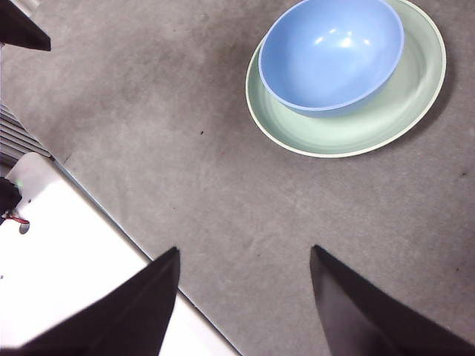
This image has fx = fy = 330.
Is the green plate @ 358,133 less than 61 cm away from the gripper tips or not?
yes
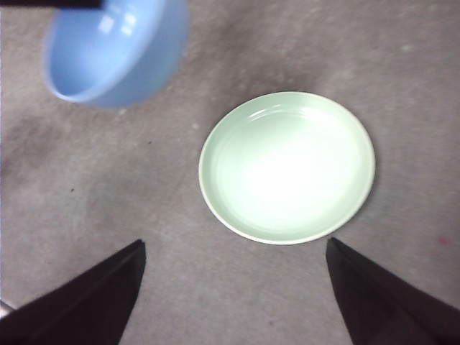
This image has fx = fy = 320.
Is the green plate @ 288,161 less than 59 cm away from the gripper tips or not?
yes
